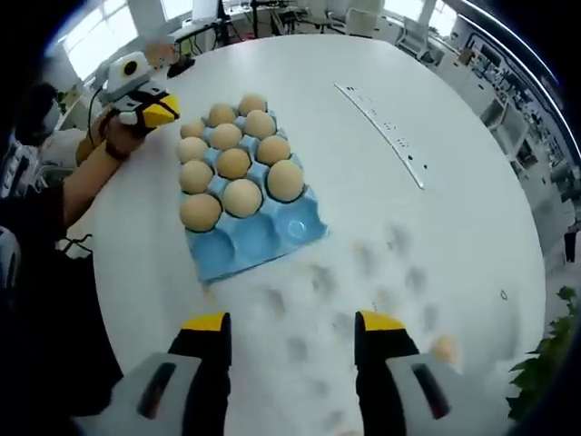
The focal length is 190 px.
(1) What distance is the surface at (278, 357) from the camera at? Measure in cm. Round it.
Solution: Roughly 16 centimetres from the viewpoint.
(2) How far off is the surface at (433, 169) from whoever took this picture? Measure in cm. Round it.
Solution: Estimated at 27 centimetres.
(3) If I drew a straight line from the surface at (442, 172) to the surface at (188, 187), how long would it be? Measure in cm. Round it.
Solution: Best guess: 41 centimetres.
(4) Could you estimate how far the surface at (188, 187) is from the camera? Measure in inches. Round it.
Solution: That's 8 inches.
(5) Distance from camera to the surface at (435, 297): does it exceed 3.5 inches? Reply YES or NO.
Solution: YES
